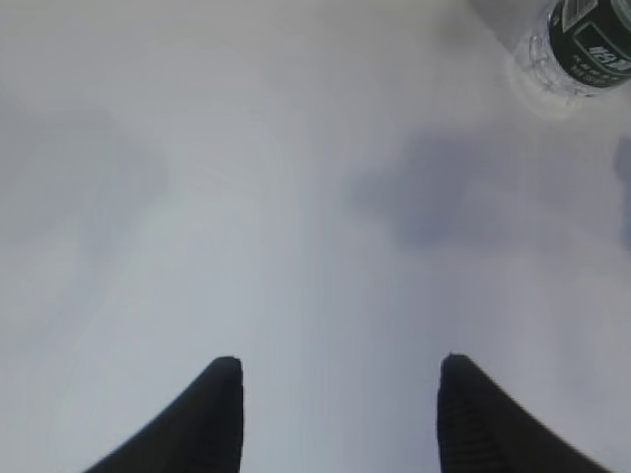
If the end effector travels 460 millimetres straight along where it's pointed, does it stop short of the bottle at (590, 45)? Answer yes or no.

no

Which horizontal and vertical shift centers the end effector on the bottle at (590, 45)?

right by 122 millimetres, then up by 69 millimetres

